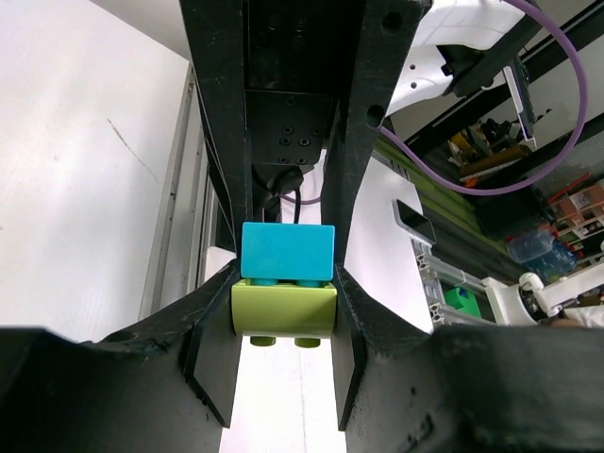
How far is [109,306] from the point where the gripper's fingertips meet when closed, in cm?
29.0

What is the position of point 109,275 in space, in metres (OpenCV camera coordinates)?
(-0.198, 0.046, 0.379)

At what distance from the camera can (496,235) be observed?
4216mm

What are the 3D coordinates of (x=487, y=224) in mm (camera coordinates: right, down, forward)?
(2137, -67, 4248)

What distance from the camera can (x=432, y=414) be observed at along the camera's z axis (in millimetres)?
42

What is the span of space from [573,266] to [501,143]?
5.631 feet

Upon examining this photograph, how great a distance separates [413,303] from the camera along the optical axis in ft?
2.448

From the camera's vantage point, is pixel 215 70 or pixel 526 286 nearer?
pixel 215 70

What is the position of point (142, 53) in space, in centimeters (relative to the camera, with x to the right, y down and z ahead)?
(-24.5, -27.1, 56.3)

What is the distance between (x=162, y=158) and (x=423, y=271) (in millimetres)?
599

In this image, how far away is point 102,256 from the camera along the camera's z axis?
38.3 cm

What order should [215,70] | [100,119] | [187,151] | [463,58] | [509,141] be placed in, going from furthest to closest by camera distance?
[509,141] > [187,151] > [100,119] > [463,58] > [215,70]

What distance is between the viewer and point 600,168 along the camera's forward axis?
3.954 metres

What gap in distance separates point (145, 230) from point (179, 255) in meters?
0.050

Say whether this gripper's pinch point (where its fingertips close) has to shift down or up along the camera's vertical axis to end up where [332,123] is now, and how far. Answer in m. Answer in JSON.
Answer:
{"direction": "up", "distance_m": 0.069}

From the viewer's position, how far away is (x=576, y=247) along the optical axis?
429.5 centimetres

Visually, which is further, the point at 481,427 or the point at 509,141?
the point at 509,141

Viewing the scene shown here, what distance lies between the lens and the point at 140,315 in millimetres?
381

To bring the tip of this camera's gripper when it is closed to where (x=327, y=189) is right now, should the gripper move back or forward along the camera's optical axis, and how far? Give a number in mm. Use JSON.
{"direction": "forward", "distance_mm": 24}

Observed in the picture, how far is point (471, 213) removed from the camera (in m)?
4.164

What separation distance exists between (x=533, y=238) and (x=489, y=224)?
1.656 feet

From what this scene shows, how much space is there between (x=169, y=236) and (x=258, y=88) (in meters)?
0.337

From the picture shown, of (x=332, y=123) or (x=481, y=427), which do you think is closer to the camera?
(x=481, y=427)

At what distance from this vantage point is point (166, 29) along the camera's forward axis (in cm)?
63.7

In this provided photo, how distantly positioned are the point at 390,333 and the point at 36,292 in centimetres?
36.2

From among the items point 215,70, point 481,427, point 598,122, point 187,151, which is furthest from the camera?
point 598,122

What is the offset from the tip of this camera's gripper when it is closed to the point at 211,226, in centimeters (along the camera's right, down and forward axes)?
(-11.3, -2.1, 34.1)
